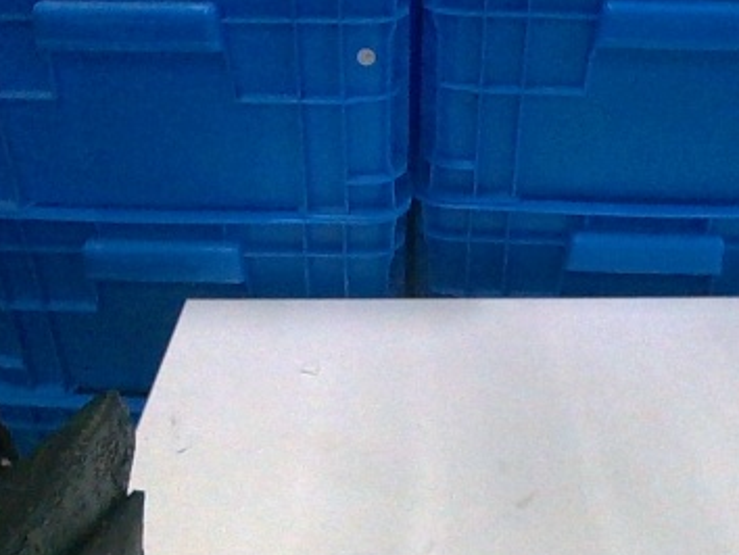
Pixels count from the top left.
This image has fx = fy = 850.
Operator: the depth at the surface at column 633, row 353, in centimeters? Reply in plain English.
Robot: In this image, the depth of the surface at column 633, row 353 is roughly 50.0 cm.
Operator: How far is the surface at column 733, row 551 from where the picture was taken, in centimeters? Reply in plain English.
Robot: The depth of the surface at column 733, row 551 is 37.7 cm.
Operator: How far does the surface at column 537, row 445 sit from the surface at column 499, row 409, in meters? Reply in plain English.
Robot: A straight line from the surface at column 499, row 409 to the surface at column 537, row 445 would be 0.033 m long.
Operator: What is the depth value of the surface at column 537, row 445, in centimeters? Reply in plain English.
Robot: The surface at column 537, row 445 is at a depth of 44.0 cm.
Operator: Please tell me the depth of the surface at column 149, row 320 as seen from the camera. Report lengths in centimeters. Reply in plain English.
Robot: The camera sees the surface at column 149, row 320 at a depth of 58.4 cm.
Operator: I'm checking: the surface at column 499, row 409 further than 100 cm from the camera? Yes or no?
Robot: no
